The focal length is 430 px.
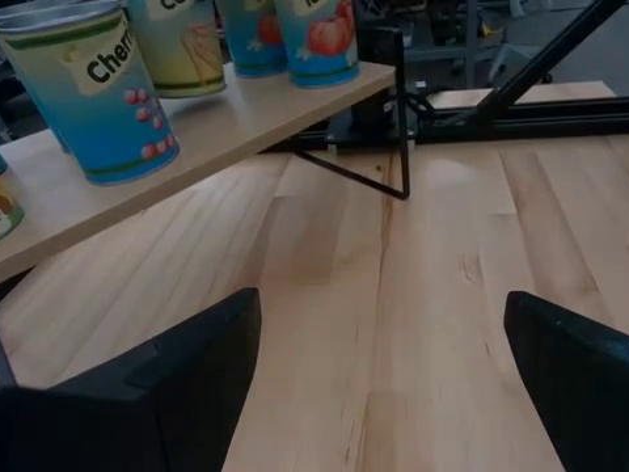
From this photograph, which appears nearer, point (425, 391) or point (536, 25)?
point (425, 391)

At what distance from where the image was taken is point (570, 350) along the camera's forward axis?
7.6cm

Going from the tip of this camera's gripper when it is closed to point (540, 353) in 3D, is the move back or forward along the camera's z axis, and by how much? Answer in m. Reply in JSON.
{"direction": "back", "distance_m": 0.021}

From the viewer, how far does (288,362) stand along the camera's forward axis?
0.336 meters

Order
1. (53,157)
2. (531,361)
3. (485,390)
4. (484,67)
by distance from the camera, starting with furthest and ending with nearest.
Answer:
(484,67), (53,157), (485,390), (531,361)

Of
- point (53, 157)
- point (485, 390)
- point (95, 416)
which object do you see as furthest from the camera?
point (53, 157)

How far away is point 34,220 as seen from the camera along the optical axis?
0.279 meters

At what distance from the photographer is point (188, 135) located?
346 mm

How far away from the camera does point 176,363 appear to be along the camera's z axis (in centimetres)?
6.8

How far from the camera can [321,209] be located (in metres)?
0.493

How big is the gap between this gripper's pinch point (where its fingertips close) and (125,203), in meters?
0.226

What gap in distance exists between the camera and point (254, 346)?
102 mm

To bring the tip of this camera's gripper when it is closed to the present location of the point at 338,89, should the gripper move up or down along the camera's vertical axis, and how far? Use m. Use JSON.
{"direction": "up", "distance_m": 0.149}

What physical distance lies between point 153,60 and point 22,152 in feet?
0.508

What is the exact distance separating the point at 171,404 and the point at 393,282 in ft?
1.085

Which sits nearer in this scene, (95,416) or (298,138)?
(95,416)

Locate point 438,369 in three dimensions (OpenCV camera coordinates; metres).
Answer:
(0.091, 0.098, 0.304)

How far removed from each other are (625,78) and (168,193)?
2816mm

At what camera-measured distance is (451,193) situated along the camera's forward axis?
18.67 inches

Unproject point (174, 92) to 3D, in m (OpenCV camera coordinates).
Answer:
(-0.103, -0.107, 0.327)

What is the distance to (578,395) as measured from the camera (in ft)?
0.245

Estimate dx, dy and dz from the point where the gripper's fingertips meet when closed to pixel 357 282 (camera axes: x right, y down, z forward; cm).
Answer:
(1.9, 2.3, 28.2)

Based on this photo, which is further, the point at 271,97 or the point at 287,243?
the point at 287,243

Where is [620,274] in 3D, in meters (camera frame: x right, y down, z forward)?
(0.262, 0.033, 0.338)

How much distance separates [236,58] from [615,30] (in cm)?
352.6

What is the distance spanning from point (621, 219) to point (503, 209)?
0.367 feet

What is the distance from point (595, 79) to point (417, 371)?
2.700 meters
